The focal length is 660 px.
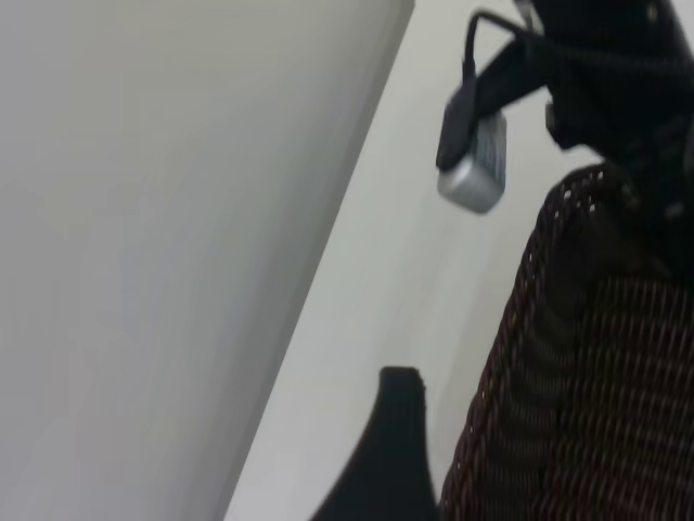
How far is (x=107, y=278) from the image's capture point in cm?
59.2

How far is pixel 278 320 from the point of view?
2.445ft

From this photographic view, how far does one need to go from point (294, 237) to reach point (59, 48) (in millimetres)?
303

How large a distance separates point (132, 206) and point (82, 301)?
0.093 m

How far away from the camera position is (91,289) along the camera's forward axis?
583 millimetres

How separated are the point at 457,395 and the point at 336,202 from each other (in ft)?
1.011

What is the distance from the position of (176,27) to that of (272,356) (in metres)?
0.356

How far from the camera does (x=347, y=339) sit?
627 millimetres

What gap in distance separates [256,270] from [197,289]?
7.2cm

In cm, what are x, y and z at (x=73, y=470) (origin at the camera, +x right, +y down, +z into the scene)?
(-25.5, 18.4, 60.9)

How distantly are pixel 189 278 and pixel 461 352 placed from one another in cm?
27.7

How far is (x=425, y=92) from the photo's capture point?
0.673m

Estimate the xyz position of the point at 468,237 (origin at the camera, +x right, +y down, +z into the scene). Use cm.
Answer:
(10.2, -2.7, 58.7)

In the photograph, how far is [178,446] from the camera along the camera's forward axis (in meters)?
0.690

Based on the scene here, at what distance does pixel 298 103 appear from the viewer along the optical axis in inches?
27.62

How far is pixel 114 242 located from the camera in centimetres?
58.9

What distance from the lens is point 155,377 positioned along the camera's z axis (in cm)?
65.0

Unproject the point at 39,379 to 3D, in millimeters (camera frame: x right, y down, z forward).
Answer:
(-264, 93, 563)
